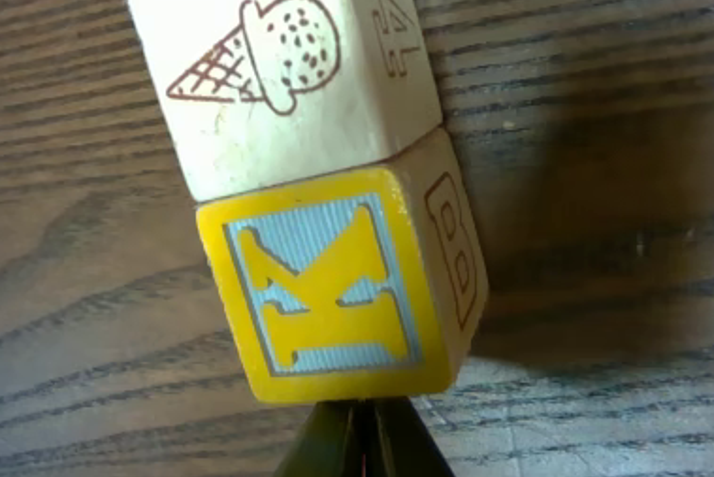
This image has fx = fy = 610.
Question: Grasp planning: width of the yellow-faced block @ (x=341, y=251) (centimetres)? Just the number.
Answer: 3.9

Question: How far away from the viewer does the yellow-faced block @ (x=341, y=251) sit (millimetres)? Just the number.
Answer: 77

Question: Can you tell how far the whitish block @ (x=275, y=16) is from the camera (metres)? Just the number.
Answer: 0.073

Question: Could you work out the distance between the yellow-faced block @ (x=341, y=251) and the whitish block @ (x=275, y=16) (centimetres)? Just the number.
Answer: 3.0

